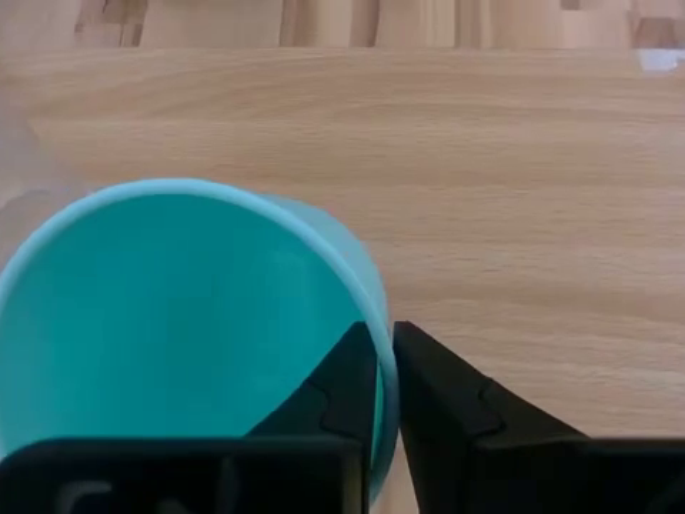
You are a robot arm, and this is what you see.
In this image, which is closer: the surface at column 575, row 401 or the surface at column 535, row 190?
The surface at column 575, row 401

The surface at column 554, row 324 vs the surface at column 681, row 59: is the first one nearer the camera?
Yes

Depth difference? the surface at column 22, row 182 vs. the surface at column 19, row 311.
13.3 centimetres

What's the distance to the surface at column 361, row 77 from the camera position?
23.7 centimetres

how far between the surface at column 554, row 324 and the surface at column 22, row 182
25.8 centimetres

Tell me how far it is between the surface at column 535, row 190 and the surface at column 361, row 77.
10.3 centimetres

